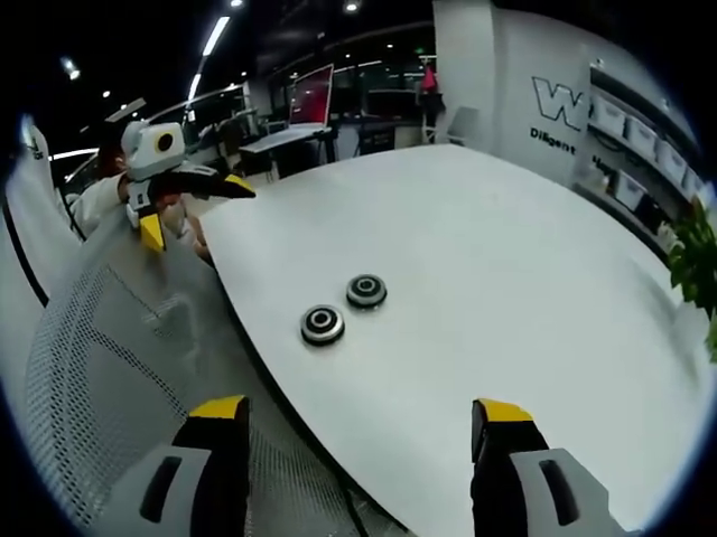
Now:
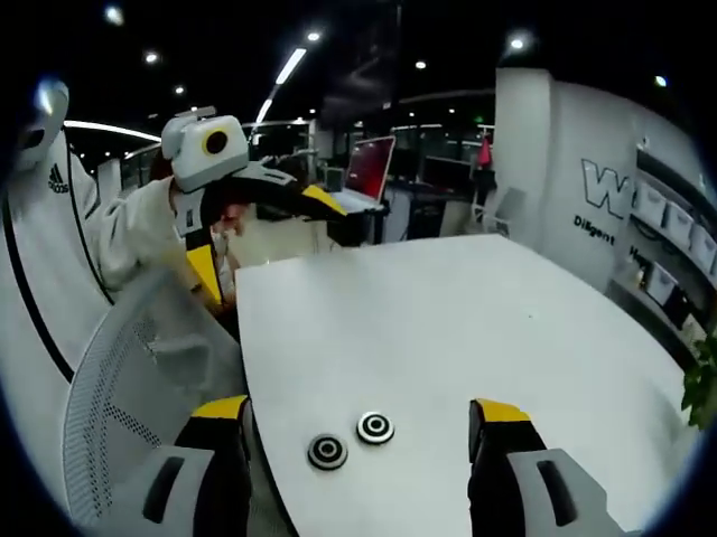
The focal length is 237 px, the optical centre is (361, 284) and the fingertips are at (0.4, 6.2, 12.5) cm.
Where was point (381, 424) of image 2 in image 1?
[371, 284]
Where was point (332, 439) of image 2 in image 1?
[323, 308]
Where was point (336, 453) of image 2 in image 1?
[330, 321]
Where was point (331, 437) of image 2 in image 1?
[322, 308]
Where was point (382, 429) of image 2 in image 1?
[373, 288]
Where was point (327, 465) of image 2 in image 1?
[323, 338]
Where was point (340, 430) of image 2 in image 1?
[330, 302]
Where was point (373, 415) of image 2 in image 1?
[362, 277]
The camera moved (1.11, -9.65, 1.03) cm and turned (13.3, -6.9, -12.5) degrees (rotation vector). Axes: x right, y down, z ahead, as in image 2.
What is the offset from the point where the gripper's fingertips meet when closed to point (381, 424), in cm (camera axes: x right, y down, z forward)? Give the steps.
Match in image 1: (371, 284)
Lens distortion: too large to triangulate
Depth: about 23.7 cm
Right of the camera: about 2.3 cm
Down from the camera: about 16.1 cm
From the fingertips = (right, down, depth) - fingertips = (2.3, 16.1, 23.7) - (0.4, 6.2, 12.5) = (1.9, 9.9, 11.2) cm
Between the fingers? no
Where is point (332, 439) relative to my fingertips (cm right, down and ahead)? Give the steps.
Match in image 1: (323, 308)
Lens distortion: too large to triangulate
Depth: about 21.9 cm
Right of the camera: about -3.2 cm
Down from the camera: about 17.0 cm
From the fingertips = (right, down, depth) - fingertips = (-3.2, 17.0, 21.9) - (0.4, 6.2, 12.5) = (-3.6, 10.8, 9.4) cm
Between the fingers? no
